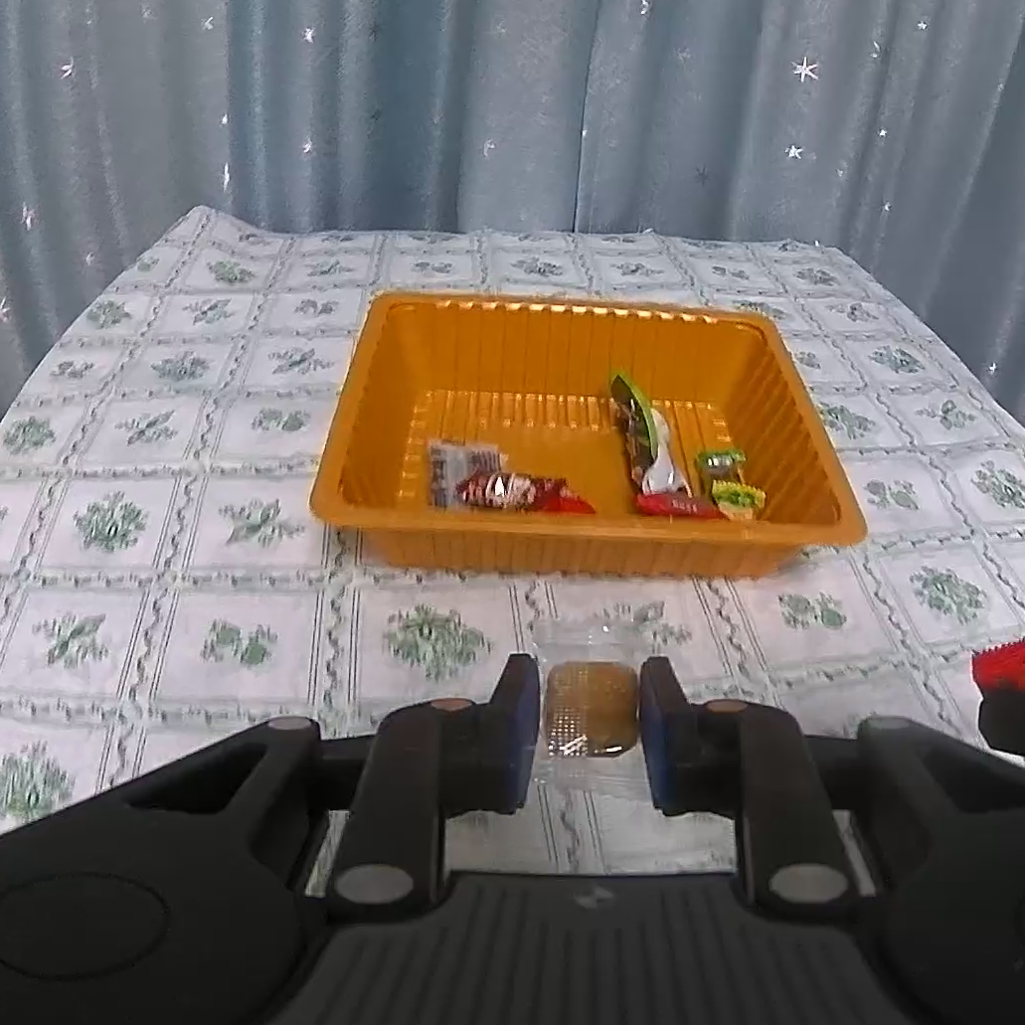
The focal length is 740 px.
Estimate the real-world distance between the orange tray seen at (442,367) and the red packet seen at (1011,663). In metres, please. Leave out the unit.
0.401

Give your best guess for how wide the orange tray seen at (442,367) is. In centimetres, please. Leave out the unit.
27.5

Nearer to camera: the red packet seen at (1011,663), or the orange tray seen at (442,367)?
red packet

